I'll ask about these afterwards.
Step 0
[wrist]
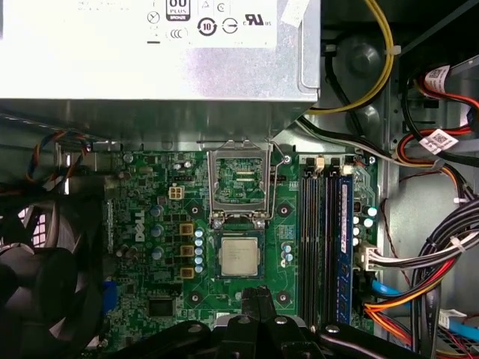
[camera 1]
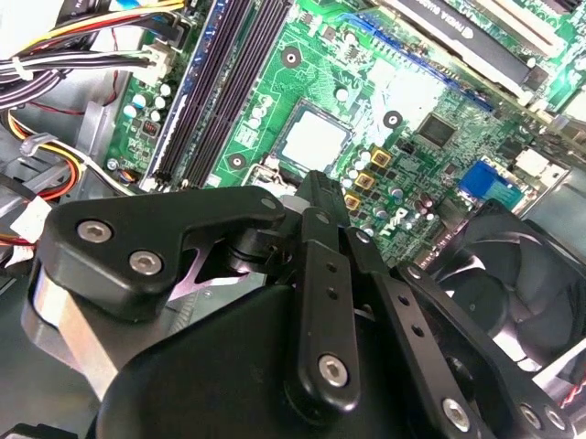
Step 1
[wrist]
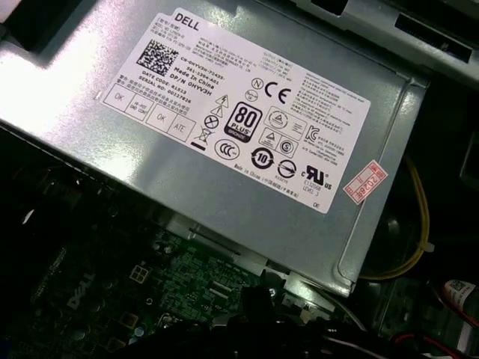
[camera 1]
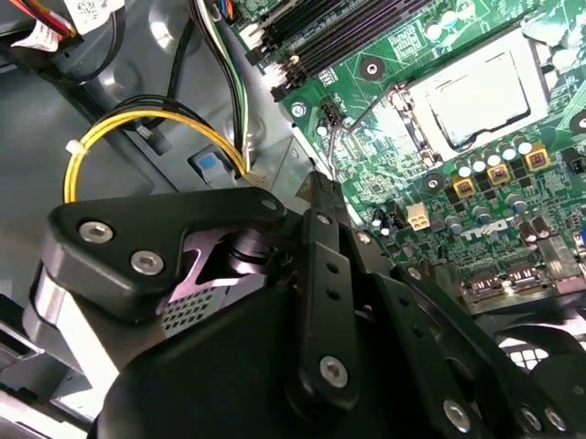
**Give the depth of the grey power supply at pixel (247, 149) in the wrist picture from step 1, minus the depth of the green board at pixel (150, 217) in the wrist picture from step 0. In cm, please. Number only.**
-16.0

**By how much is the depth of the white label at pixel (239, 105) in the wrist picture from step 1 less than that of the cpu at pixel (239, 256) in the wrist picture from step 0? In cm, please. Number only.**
15.4

